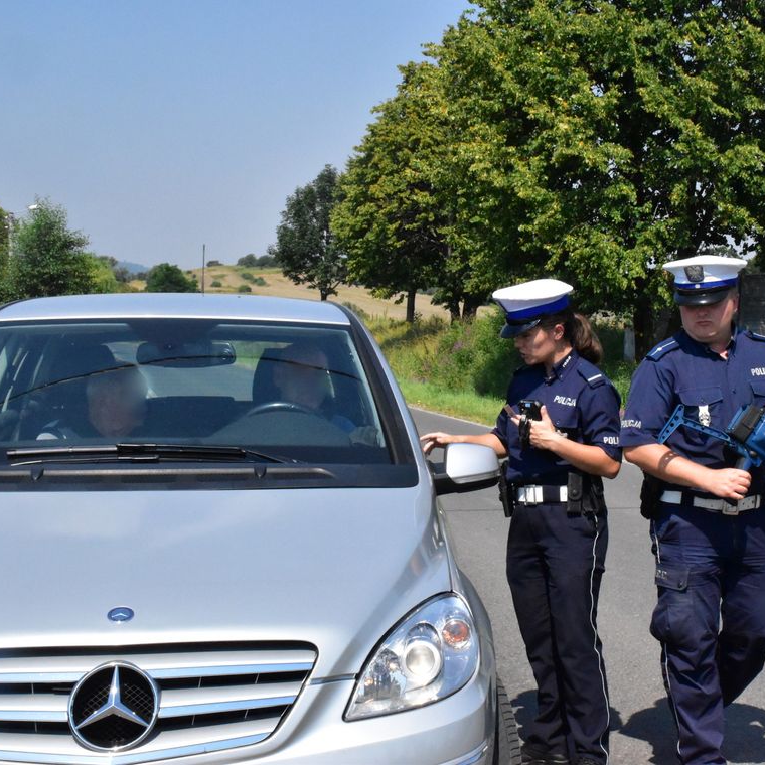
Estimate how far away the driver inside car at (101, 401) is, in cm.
412.9
